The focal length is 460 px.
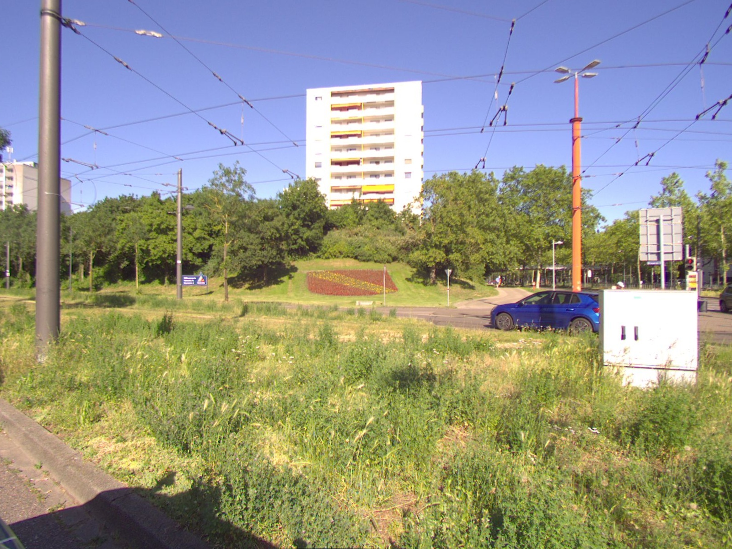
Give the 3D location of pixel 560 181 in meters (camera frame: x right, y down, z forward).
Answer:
(29.32, -13.63, 71.47)

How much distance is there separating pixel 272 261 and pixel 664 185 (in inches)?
1855

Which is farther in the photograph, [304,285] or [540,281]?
[540,281]

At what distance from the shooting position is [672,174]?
57.1 meters

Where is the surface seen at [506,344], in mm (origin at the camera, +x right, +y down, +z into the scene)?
(3436, 1670, 11566)

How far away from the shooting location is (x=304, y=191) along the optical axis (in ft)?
170

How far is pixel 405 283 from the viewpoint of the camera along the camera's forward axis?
159 ft

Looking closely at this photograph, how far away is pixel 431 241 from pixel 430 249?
872mm

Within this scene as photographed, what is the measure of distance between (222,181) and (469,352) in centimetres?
2120

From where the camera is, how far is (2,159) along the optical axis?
1494 centimetres

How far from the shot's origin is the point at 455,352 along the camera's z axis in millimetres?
8815

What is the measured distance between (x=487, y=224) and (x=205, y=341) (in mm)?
67787

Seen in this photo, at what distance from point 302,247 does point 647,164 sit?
132 ft

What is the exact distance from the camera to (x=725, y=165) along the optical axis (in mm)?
47152

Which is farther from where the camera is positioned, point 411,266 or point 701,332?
point 411,266

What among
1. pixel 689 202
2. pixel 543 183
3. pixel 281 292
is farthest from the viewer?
pixel 543 183

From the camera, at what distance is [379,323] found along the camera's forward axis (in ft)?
57.6

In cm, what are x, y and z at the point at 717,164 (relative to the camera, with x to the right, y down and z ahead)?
(3455, -1052, 4777)

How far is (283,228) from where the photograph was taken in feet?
144

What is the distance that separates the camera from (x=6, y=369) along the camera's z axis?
595 centimetres

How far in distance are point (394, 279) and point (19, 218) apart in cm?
4286

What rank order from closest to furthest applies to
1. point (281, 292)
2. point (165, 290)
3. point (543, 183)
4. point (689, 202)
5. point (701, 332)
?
point (701, 332), point (281, 292), point (689, 202), point (165, 290), point (543, 183)

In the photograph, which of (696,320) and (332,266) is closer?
(696,320)
